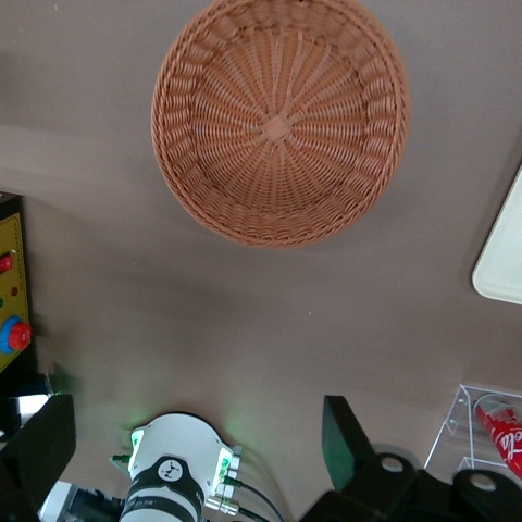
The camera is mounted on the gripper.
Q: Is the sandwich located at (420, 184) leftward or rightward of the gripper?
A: Not found
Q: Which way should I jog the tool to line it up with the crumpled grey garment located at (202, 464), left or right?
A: Crumpled grey garment not found
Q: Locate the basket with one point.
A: (280, 120)
